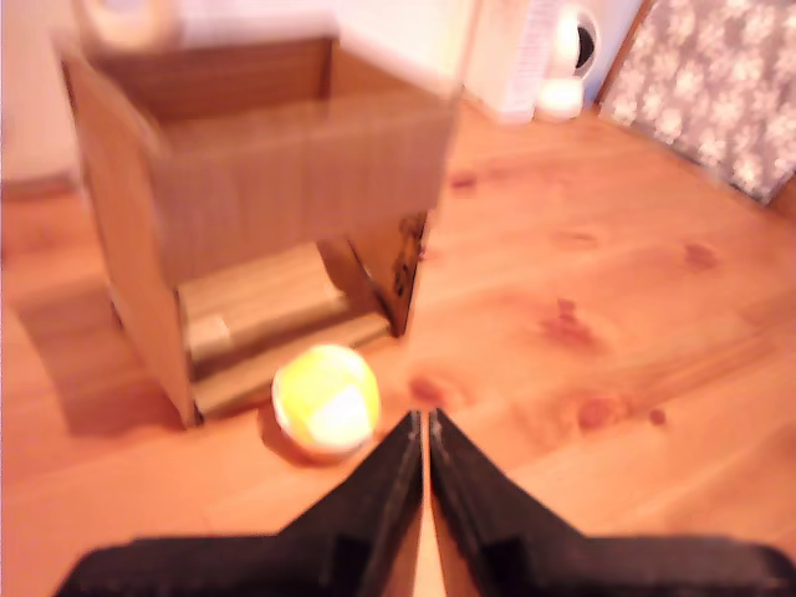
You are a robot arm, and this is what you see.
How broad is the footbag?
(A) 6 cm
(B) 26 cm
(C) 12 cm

A

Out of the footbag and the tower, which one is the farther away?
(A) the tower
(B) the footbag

B

